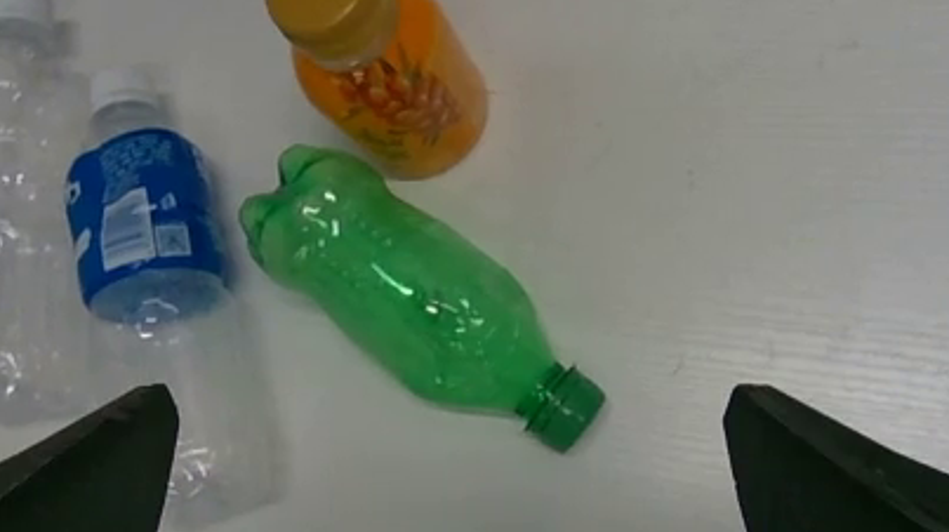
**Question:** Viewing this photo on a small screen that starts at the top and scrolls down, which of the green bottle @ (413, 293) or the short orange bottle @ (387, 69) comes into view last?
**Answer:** the green bottle

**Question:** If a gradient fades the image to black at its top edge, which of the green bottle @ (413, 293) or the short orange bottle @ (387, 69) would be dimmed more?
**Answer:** the short orange bottle

